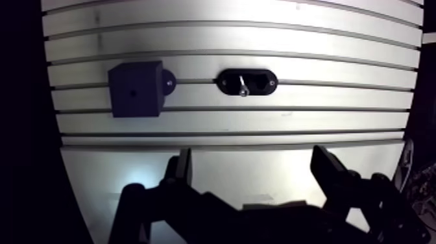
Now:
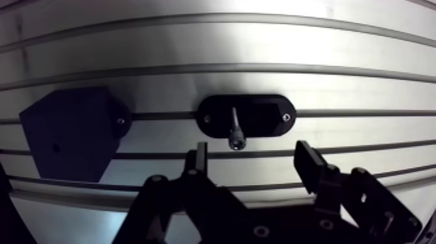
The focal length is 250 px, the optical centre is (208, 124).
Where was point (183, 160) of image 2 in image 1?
[206, 112]
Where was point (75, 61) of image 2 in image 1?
[140, 44]
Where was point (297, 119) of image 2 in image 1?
[278, 85]
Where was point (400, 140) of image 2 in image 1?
[354, 105]
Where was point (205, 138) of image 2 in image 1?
[222, 96]
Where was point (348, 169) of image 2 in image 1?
[316, 123]
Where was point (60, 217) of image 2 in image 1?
[105, 164]
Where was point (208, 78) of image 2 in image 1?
[225, 58]
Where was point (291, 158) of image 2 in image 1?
[276, 112]
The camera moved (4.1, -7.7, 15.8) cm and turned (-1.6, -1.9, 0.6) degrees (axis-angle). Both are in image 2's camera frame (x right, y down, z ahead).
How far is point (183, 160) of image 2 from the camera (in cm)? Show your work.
Match in image 1: (206, 112)
Lens distortion: small
With the camera's turn undone = (206, 112) rotated by (1.6, 1.9, -0.6) degrees = (214, 105)
Disparity in y = 105 - 160 = -55 px
Pixels from centre = 105 - 124 = -19 px
Depth = (focal length · move down - pixels from centre · move ahead) / disparity = (250 · (-7.7) - (-19) · 15.8) / (-55) = (-1925 - (-300.2)) / (-55) = -1624.8 / (-55) = 29.5 cm
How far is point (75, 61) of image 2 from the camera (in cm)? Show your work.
Match in image 1: (140, 44)
Lens distortion: too large to triangulate
Depth by eye ≈ 23.7 cm
